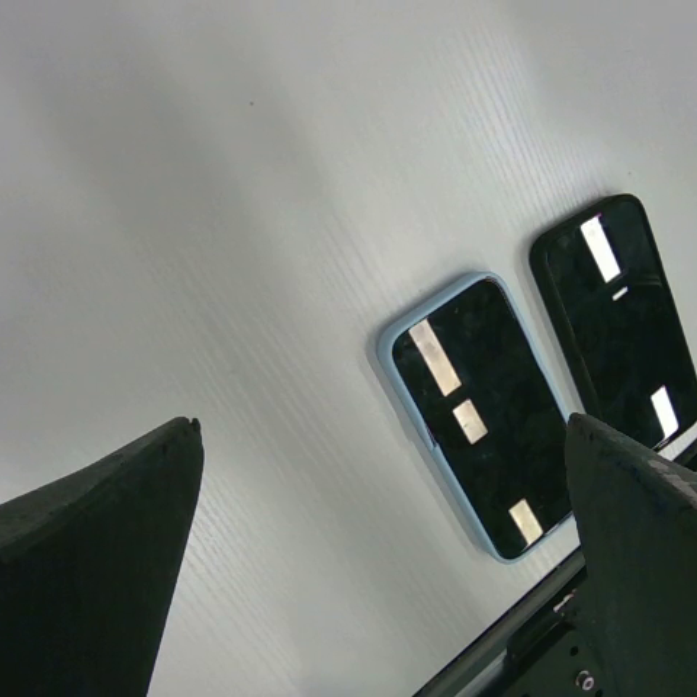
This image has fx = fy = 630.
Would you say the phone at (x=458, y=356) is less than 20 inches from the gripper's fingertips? yes
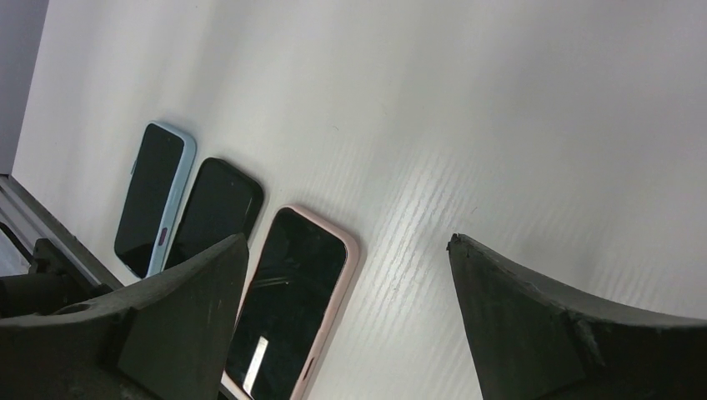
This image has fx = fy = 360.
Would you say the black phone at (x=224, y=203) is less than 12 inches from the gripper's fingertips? yes
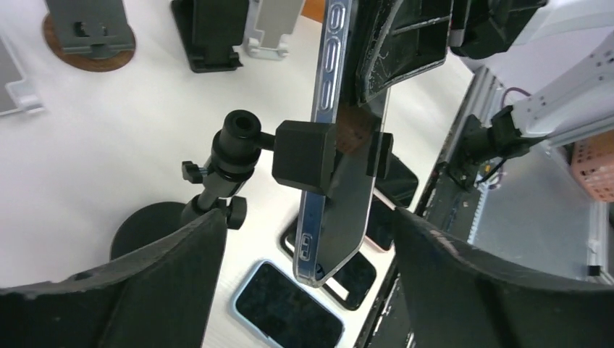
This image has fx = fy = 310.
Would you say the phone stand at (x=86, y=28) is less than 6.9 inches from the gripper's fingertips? no
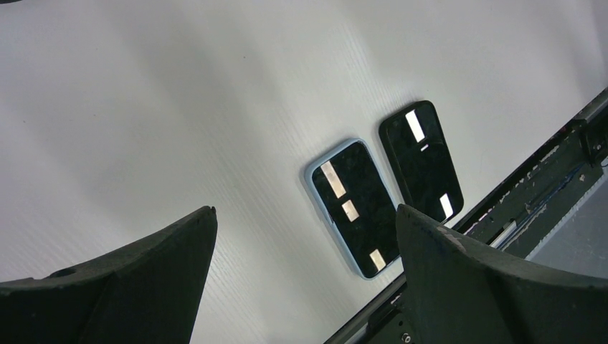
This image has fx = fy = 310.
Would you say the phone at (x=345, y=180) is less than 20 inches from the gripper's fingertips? yes
